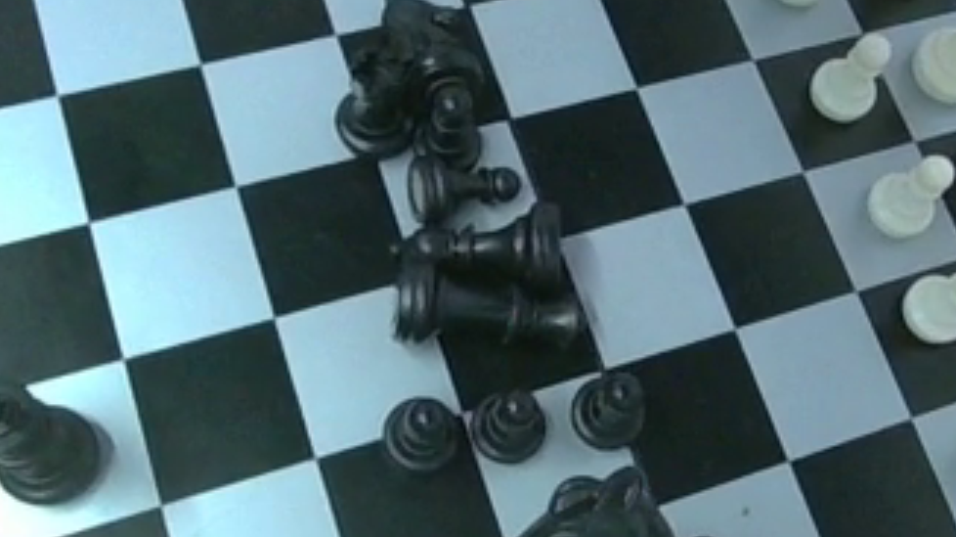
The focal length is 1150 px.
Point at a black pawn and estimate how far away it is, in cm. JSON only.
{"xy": [608, 406], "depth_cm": 23.7}
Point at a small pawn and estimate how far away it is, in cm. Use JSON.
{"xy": [901, 201], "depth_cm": 26.7}
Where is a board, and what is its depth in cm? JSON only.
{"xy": [107, 201], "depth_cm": 24.6}
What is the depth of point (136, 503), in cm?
22.6
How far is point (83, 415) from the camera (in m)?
0.231
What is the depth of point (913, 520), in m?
0.250
